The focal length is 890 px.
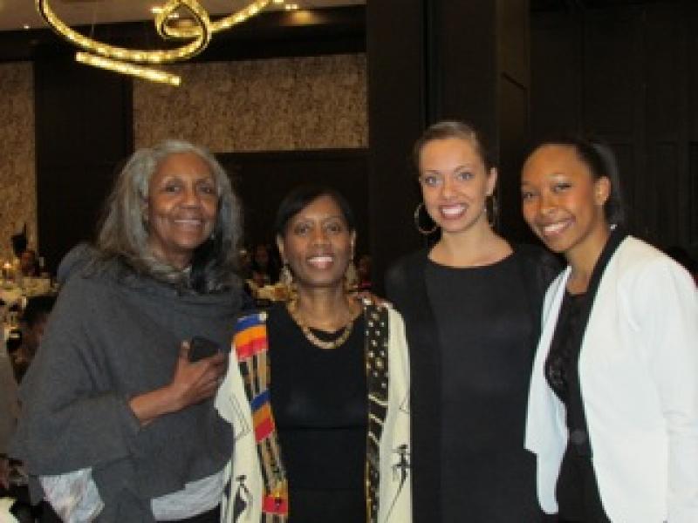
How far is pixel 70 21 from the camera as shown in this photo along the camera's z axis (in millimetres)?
11883

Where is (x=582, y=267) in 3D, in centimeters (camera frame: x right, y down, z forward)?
(62, 1, 235)

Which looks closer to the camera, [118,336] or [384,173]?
[118,336]

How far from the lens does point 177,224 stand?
7.52 feet

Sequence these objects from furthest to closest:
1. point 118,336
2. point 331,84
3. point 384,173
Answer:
point 331,84, point 384,173, point 118,336

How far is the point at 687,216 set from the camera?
404 inches

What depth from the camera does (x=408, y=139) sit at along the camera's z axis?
482 centimetres

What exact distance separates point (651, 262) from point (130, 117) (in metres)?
12.2

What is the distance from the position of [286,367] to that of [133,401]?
0.43m

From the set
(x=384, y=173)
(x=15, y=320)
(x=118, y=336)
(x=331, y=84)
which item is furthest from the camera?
(x=331, y=84)

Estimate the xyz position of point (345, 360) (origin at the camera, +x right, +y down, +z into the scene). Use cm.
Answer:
(-1, 26, 237)

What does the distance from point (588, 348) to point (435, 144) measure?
0.71 metres

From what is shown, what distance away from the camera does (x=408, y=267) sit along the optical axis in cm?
256

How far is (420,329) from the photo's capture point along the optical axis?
2.42 metres

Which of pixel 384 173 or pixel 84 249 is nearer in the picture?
pixel 84 249

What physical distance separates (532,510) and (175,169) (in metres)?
1.31

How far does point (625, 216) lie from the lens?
93.5 inches

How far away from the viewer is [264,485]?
90.0 inches

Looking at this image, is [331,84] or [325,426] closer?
[325,426]

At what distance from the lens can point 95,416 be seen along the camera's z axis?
205 centimetres

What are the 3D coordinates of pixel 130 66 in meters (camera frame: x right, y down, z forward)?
(-2.42, -2.16, 9.87)

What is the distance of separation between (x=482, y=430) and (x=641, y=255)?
619 millimetres

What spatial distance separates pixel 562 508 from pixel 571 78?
901cm
